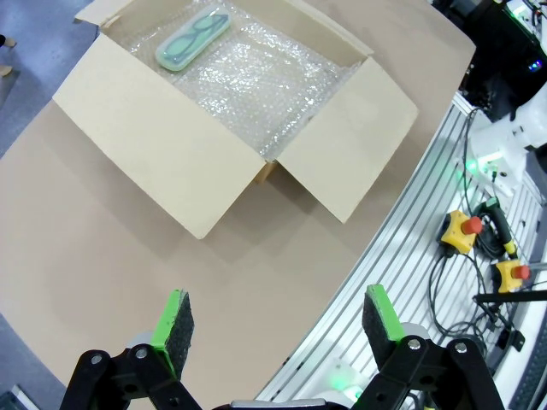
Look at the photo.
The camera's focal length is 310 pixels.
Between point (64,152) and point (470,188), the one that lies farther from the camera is point (470,188).
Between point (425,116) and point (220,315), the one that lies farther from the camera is point (425,116).
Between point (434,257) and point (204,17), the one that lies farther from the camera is point (434,257).
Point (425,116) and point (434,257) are 0.332 metres apart.
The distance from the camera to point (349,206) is 0.395 metres.
